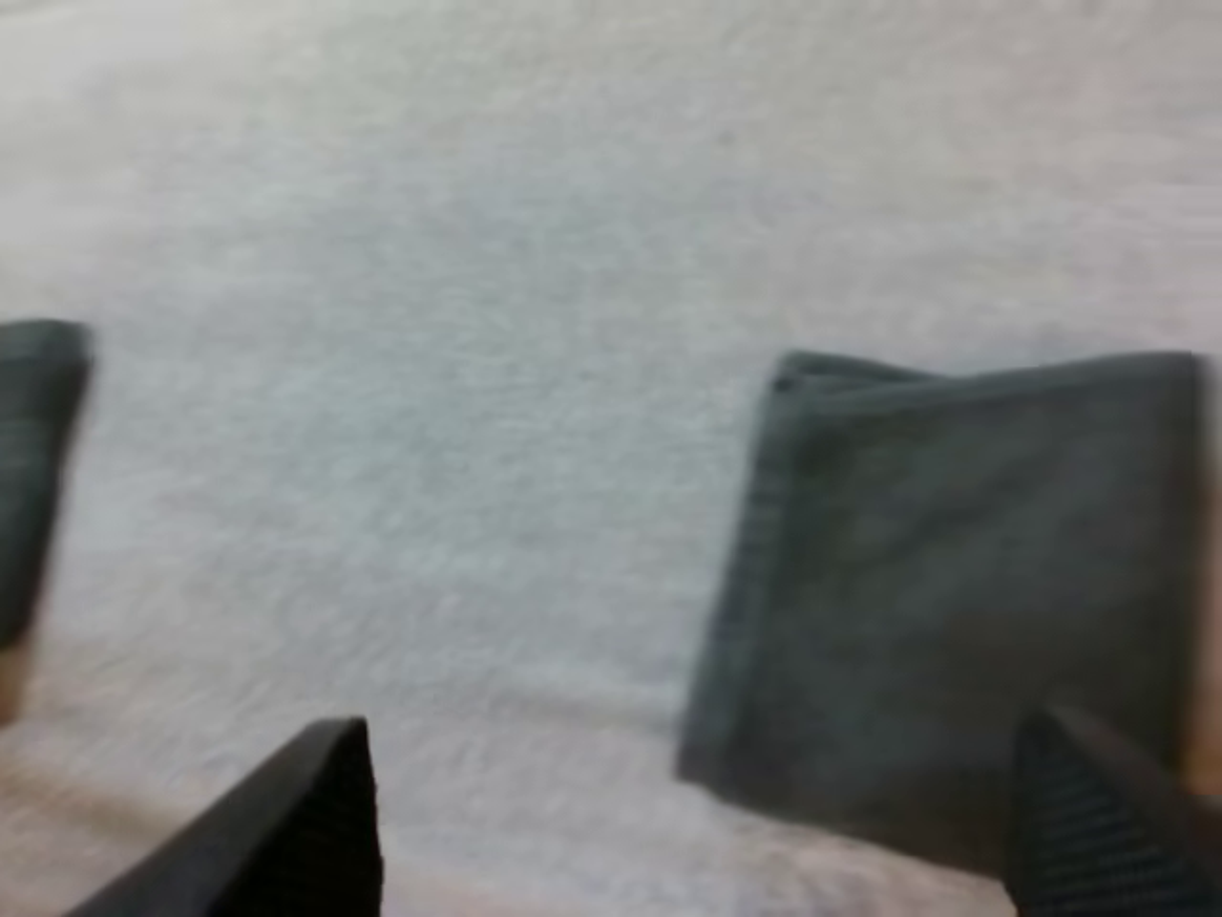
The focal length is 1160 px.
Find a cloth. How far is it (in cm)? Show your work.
Location: (965, 549)
Endpoints: (919, 854), (973, 380)
Size in the image = sqrt((973 - 919)^2 + (854 - 380)^2) = 477 px
Physical size: about 14.0 cm
Depth = focal length * physical size / size in the image = 1160 * 14.0 / 477 = 34.0 cm
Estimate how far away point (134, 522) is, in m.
0.46
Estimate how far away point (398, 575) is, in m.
0.41
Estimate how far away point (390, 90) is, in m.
0.48
